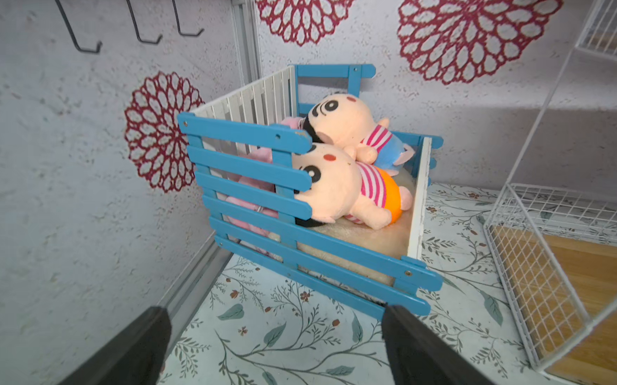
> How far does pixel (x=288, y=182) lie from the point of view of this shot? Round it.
0.24 meters.
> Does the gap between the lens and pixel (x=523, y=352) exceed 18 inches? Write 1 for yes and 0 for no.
0
